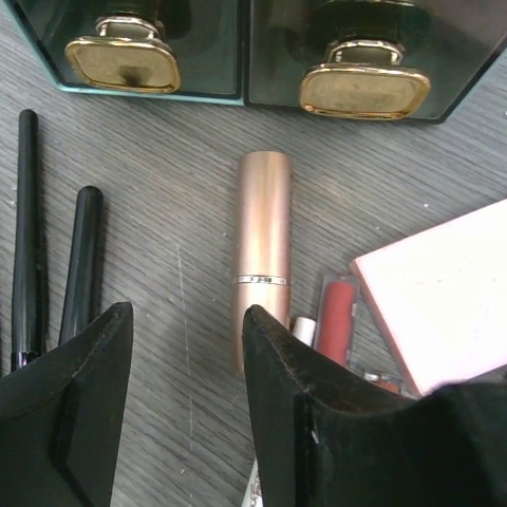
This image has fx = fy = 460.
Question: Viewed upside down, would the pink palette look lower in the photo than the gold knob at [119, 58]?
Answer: no

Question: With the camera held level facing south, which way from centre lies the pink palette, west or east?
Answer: west

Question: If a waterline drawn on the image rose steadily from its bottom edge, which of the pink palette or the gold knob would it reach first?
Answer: the pink palette

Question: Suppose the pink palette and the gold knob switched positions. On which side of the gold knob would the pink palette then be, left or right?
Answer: left

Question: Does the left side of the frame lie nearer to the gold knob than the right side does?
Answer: yes

